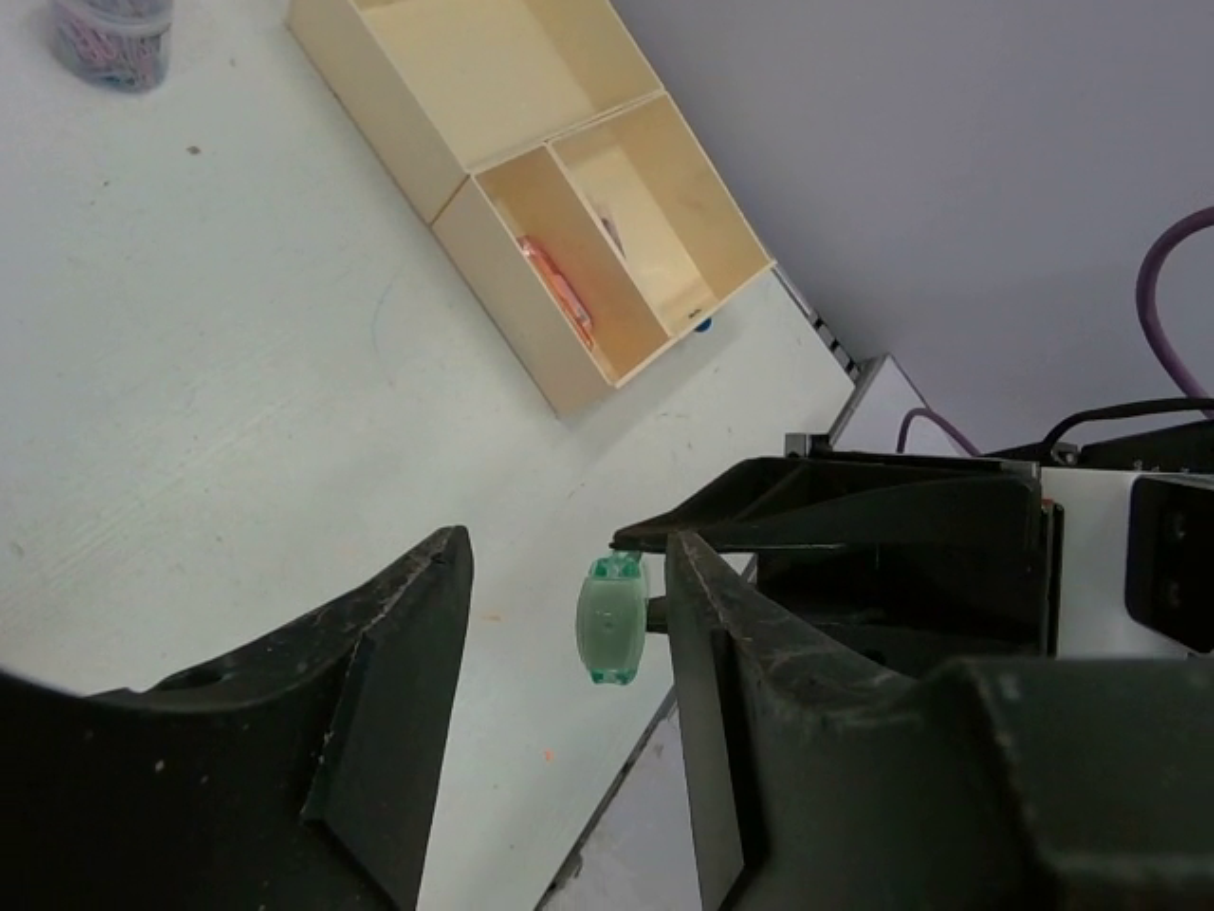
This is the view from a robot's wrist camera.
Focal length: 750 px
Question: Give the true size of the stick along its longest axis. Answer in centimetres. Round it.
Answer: 3

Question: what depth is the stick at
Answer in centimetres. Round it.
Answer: 16

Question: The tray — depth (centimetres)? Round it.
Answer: 49

